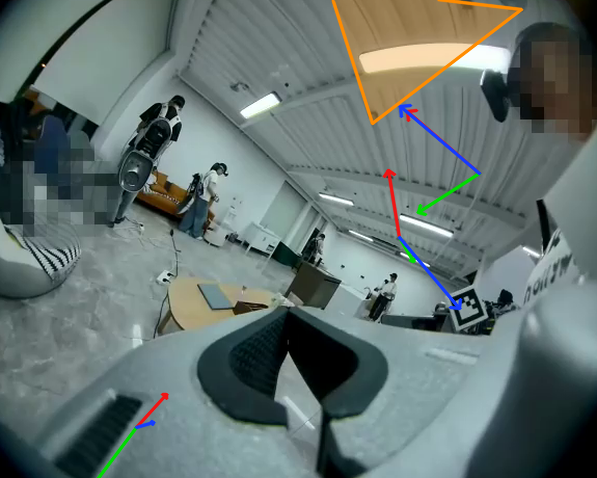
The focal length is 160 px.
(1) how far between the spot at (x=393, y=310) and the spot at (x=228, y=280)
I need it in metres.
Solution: About 5.78 m
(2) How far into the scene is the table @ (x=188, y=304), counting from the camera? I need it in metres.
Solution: About 0.64 m
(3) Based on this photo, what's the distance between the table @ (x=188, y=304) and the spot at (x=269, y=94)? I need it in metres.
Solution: About 2.56 m
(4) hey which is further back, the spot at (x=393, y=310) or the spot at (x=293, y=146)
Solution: The spot at (x=393, y=310)
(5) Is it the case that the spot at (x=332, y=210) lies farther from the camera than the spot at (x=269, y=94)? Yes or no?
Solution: Yes
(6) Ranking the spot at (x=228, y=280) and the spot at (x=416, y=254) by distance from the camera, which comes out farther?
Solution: The spot at (x=416, y=254)
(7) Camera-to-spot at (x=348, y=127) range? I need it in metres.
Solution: About 2.12 m
